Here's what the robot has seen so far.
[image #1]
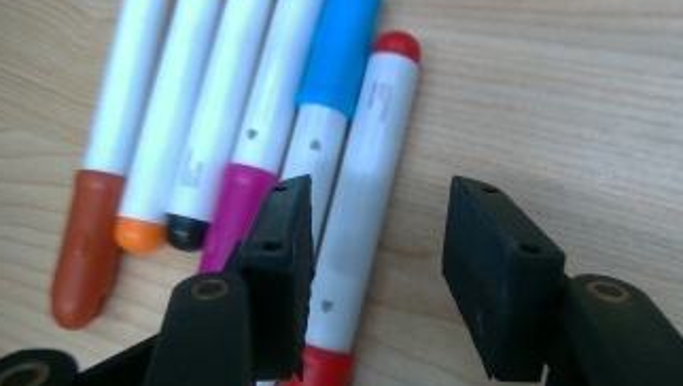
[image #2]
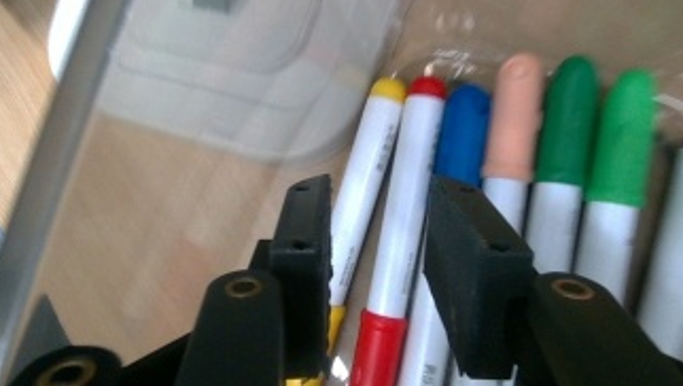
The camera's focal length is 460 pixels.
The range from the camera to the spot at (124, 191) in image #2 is 0.221 metres.
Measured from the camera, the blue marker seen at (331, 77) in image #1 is 0.131 metres away.
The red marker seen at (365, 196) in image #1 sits 0.124 metres from the camera.
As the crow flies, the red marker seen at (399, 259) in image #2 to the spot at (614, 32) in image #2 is 0.120 metres.
